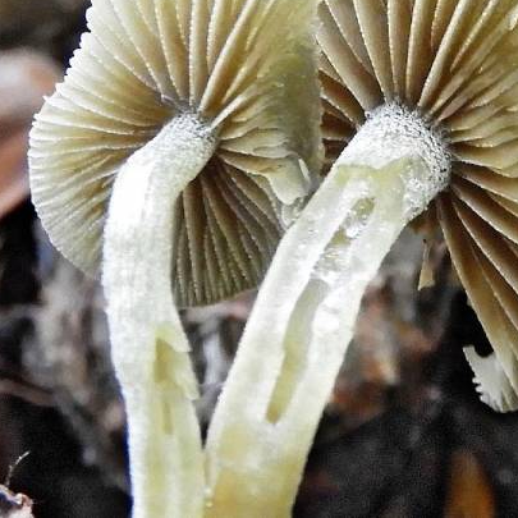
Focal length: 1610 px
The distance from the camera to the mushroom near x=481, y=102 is 0.09 m.
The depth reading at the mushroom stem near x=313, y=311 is 0.09 m.
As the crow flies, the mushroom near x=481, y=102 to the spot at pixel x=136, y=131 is 0.02 m.
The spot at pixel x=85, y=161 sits 0.10 m from the camera.
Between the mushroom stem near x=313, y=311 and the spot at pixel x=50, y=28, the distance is 0.06 m.
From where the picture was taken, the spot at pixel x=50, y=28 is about 0.14 m away.
